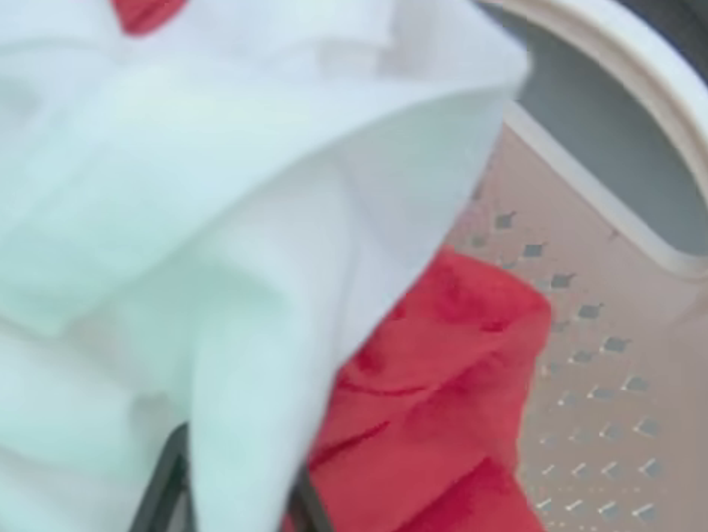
what depth is the handle at x=666, y=97 at
Measure in millimeters. Reply in plain English. -> About 174 mm.
What's the range from the camera to the surface at x=672, y=390 in millimeters? Reply in plain English. -> Somewhere near 206 mm.
Of the surface at x=594, y=494 and the surface at x=672, y=194, is the latter farther from the camera? -> Yes.
the depth at the surface at x=529, y=148 in millimeters? Reply in plain English. -> I'd estimate 210 mm.
How far off is the surface at x=698, y=342 from whoever took this picture in millimeters? Reply in plain English. -> Depth: 202 mm.
Report the point-to-point distance between the handle at x=666, y=97 and the surface at x=594, y=494. Measure in millimeters. Reply in plain English. -> The distance is about 107 mm.
If you stretched a string from the surface at x=698, y=342 straight to the surface at x=672, y=194, how long would it be in millimeters? Reply in plain English. -> I get 215 mm.
